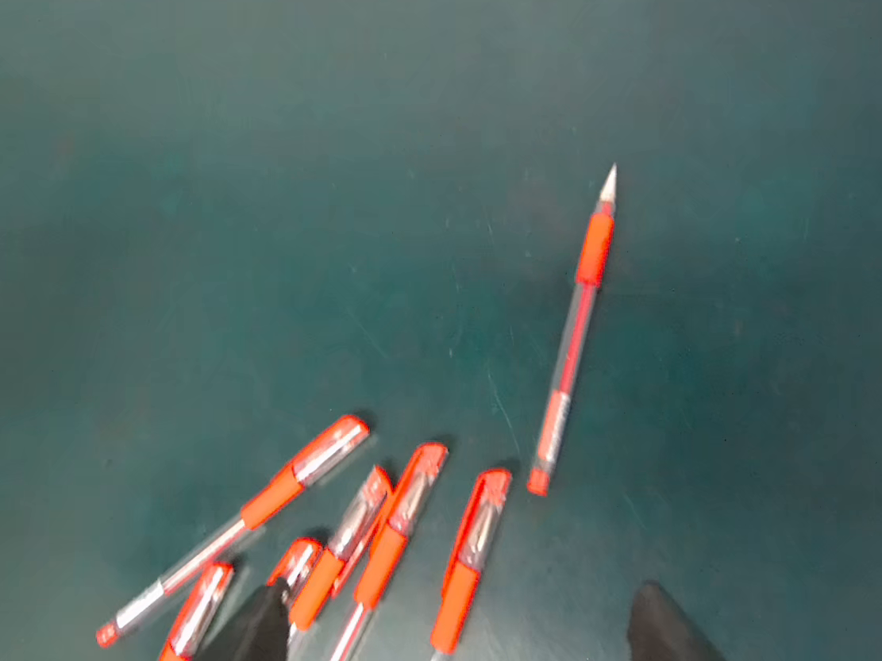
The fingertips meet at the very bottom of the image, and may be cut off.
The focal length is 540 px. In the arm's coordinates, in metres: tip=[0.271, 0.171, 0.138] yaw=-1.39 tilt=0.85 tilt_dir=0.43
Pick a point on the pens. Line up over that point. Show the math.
Pens: at (393, 550)
Where the gripper would land: (536, 568)
Offset right in the image ≈ -0.058 m
Offset up in the image ≈ 0.006 m
Image right, in the arm's axes = (cos(yaw), sin(yaw)) = (cos(-1.39), sin(-1.39)) = (0.180, -0.984)
Image up, in the arm's axes = (-sin(yaw), cos(yaw)) = (0.984, 0.180)
Move = offset right × image right + offset up × image up = -0.058 × (0.180, -0.984) + 0.006 × (0.984, 0.180) = (-0.005, 0.058) m
Goal = tip + move = (0.271, 0.171) + (-0.005, 0.058) = (0.266, 0.229) m
Distance to move = √((-0.005)² + 0.058²) = 0.058 m
Lined up before the move (within 0.02 m)? 0.058 ≥ 0.02, so no
